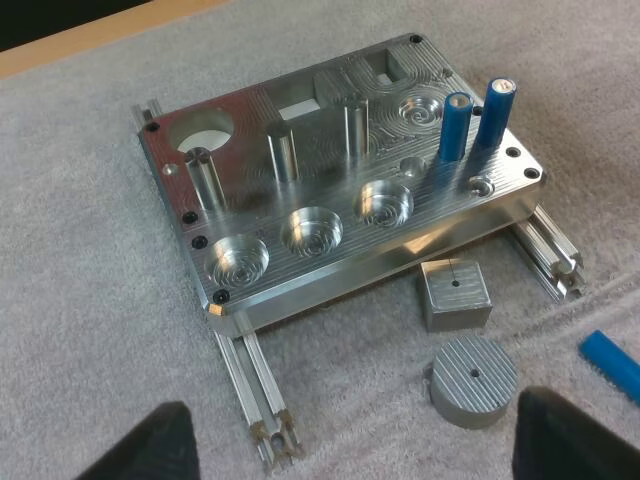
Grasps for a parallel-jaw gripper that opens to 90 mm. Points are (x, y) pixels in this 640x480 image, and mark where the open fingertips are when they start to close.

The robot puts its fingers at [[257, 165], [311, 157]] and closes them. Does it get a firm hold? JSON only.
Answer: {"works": true}

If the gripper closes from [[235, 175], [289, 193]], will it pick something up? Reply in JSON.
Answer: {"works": false, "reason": "slips"}

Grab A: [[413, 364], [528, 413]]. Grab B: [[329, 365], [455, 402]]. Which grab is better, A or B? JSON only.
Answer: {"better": "A", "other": "finger_hits_object"}

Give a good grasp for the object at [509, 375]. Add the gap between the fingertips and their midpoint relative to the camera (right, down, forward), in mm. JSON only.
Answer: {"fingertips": [[415, 364], [526, 410]], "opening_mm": 71, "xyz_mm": [86, 85, 384]}

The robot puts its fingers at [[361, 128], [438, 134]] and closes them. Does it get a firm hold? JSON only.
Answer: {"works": false, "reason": "finger_hits_object"}

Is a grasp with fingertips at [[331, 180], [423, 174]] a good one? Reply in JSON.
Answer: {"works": false, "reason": "misses"}

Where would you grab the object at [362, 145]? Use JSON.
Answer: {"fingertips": [[315, 145], [397, 126]]}

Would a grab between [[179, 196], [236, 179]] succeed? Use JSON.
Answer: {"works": true}

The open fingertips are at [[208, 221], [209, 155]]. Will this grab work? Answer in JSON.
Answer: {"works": true}

